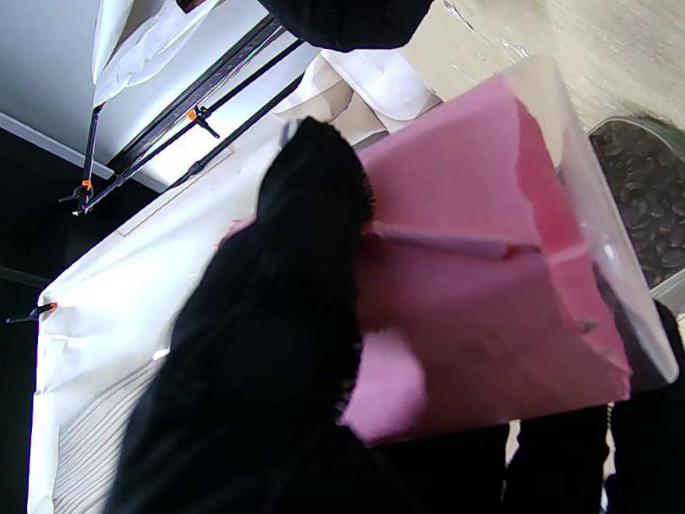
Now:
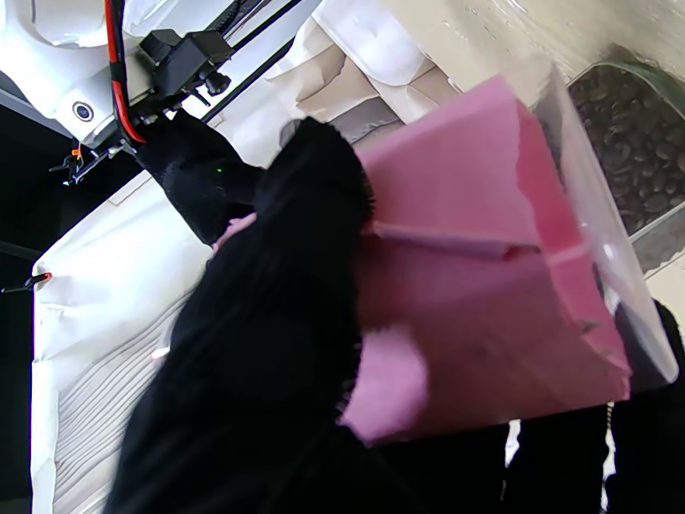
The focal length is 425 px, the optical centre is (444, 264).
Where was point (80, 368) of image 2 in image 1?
[82, 401]
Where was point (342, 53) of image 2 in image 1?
[350, 88]
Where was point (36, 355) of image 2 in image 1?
[38, 388]
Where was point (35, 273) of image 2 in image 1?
[40, 303]
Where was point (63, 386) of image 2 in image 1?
[64, 420]
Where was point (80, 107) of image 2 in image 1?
moved
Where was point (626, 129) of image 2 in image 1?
[642, 186]
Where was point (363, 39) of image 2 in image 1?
[370, 75]
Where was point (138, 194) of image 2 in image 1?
[146, 225]
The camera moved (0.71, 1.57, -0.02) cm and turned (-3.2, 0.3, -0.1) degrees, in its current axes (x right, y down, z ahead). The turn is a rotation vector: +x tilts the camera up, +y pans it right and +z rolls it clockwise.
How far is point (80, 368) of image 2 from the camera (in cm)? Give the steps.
Same point in image 1: (82, 401)
Lens distortion: small
Corrected for the turn = (82, 401) rotated by (3.2, -0.3, 0.1) degrees = (84, 375)
Disparity in y = 375 - 368 = 7 px, too small to triangulate
Depth ≈ 90.6 cm
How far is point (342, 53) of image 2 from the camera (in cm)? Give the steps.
Same point in image 1: (350, 88)
Lens distortion: small
Corrected for the turn = (350, 88) rotated by (3.2, -0.3, 0.1) degrees = (346, 59)
Disparity in y = 59 - 53 = 6 px, too small to triangulate
Depth ≈ 109.2 cm
